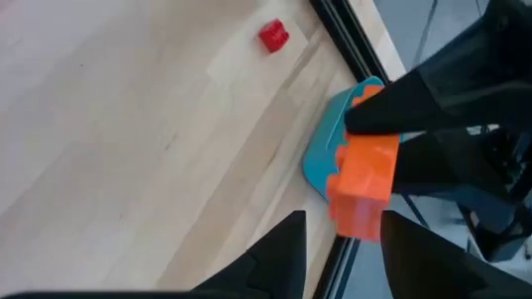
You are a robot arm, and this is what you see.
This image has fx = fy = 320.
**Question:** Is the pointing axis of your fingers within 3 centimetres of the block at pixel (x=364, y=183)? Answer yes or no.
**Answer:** Yes.

